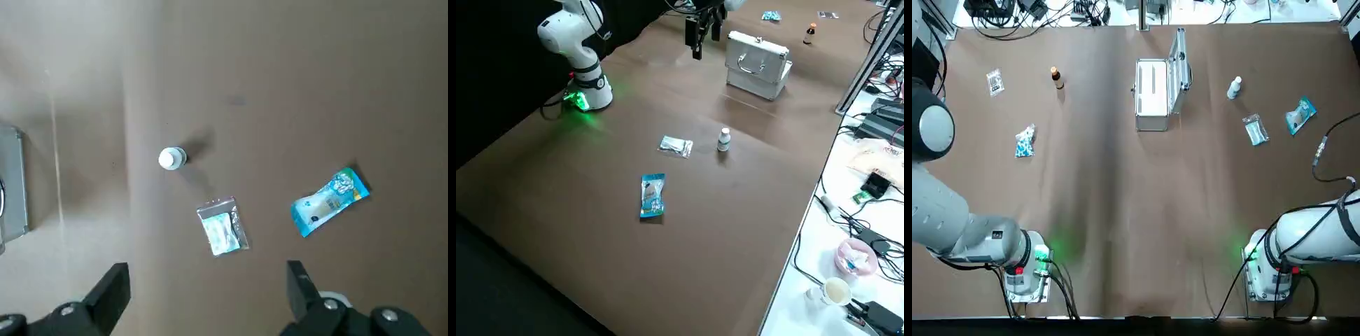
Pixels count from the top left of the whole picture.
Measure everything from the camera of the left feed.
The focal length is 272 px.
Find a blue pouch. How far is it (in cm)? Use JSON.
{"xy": [329, 200], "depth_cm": 59.9}
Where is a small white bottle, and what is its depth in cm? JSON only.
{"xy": [171, 158], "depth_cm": 52.3}
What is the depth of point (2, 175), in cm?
56.3
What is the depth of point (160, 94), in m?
0.597
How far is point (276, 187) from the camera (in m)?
0.607
